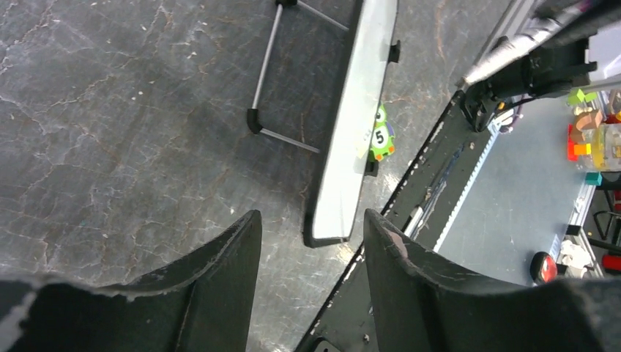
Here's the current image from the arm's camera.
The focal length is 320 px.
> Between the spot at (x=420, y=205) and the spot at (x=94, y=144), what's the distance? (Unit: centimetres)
40.2
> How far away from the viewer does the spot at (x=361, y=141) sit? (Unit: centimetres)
29.3
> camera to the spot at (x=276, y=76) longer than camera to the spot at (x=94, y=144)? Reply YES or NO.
YES
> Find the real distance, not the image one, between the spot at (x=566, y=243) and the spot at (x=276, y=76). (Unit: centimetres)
80.0
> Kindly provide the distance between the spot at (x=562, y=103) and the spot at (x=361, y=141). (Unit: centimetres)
71.5
